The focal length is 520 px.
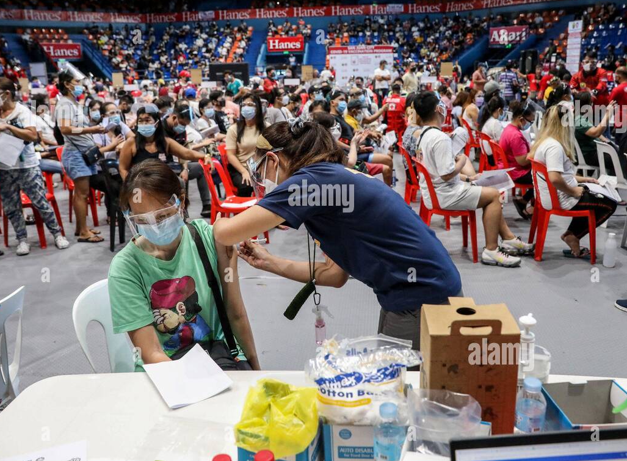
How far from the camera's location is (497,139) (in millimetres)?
5868

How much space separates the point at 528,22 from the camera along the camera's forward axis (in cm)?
2099

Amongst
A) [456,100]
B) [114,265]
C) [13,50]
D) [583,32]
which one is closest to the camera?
[114,265]

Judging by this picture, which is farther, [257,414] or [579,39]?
[579,39]

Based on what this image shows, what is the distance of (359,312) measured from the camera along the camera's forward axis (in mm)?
3528

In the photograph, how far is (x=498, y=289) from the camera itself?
3.79m

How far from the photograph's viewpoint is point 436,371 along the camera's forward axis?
112cm

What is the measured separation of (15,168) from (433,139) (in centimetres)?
359

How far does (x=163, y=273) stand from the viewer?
180 centimetres

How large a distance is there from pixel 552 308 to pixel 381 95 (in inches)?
381

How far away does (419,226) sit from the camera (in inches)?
70.4

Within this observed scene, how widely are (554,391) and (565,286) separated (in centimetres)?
281

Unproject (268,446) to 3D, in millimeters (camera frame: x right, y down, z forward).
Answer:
(-87, 425, 1023)

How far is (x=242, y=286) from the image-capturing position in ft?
13.3

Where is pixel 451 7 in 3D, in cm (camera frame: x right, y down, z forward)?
(652, -1052, 2421)

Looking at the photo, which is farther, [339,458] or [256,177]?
[256,177]

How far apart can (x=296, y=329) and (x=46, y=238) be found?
11.0ft

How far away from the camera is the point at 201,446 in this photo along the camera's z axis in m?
1.25

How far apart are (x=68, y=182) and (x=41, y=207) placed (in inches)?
41.8

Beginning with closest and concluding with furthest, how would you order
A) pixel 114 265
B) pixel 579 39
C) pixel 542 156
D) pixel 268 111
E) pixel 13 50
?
1. pixel 114 265
2. pixel 542 156
3. pixel 268 111
4. pixel 579 39
5. pixel 13 50

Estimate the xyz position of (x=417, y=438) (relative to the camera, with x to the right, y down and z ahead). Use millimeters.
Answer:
(235, 466, 1163)

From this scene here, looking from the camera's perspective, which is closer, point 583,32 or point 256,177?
point 256,177

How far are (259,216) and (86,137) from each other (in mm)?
4088
